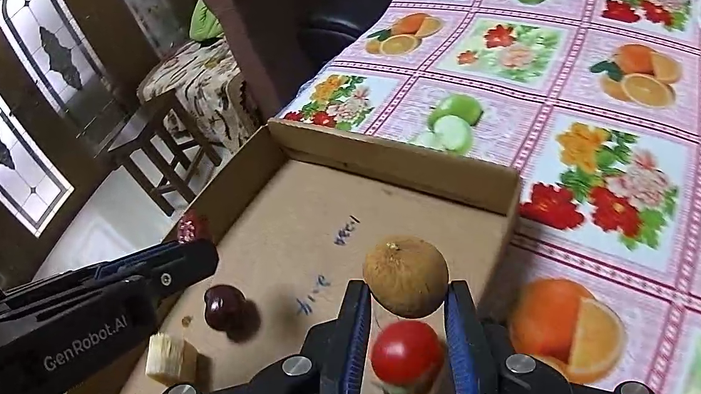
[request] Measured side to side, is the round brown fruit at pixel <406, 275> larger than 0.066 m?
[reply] no
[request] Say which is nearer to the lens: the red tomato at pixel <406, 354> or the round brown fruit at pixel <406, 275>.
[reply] round brown fruit
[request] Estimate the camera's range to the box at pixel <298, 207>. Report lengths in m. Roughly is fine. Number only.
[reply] 0.27
